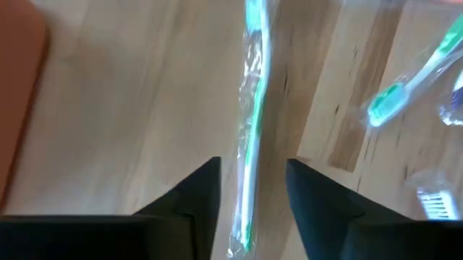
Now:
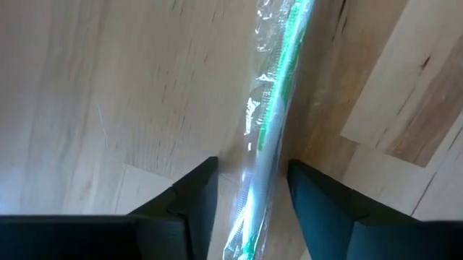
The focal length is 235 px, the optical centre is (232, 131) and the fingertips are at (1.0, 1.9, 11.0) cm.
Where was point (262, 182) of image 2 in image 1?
[251, 186]
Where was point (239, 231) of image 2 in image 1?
[239, 215]
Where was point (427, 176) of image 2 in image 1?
[355, 178]
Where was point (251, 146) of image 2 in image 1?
[241, 163]
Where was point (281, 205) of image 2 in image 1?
[264, 205]
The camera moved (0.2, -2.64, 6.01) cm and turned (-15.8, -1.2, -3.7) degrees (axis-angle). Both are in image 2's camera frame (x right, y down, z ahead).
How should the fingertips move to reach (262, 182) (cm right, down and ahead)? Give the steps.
Match in image 1: (251, 186)
Lens distortion: small
With the camera's turn undone = (251, 186) rotated by (15.8, 1.2, 3.7) degrees = (254, 122)
Shift in y = 122 − 182 = -60 px
Pixels from centre = 122 − 131 = -9 px
Depth = (focal length × move down − pixels from centre × move ahead) ÷ shift = (235 × (-2.64) − (-9) × 6.01) ÷ (-60) = (-620.4 − (-54.09)) ÷ (-60) = -566.31 ÷ (-60) = 9.4 cm
Right of the camera = (x − centre x) × depth ÷ focal length = (262 − 232) × 9.4 ÷ 235 = 1.2 cm
Down from the camera = (y − centre y) × depth ÷ focal length = (182 − 131) × 9.4 ÷ 235 = 2.0 cm
From the fingertips = (right, down, depth) − fingertips = (1.2, 2.0, 9.4) − (1.0, 1.9, 11.0) = (0.2, 0.1, -1.6) cm
Between the fingers? yes
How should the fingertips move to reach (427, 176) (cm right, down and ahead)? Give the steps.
Match in image 1: (355, 178)
Lens distortion: small
With the camera's turn undone = (355, 178) rotated by (15.8, 1.2, 3.7) degrees = (357, 121)
Shift in x = 357 − 427 = -70 px
Pixels from centre = 357 − 232 = 125 px
Depth = (focal length × move right − pixels from centre × move ahead) ÷ shift = (235 × 0.2 − 125 × 6.01) ÷ (-70) = (47 − 751.25) ÷ (-70) = -704.25 ÷ (-70) = 10.1 cm
Right of the camera = (x − centre x) × depth ÷ focal length = (427 − 232) × 10.1 ÷ 235 = 8.4 cm
Down from the camera = (y − centre y) × depth ÷ focal length = (176 − 131) × 10.1 ÷ 235 = 1.9 cm
From the fingertips = (right, down, depth) − fingertips = (8.4, 1.9, 10.1) − (1.0, 1.9, 11.0) = (7.4, 0.0, -0.9) cm
Between the fingers? no
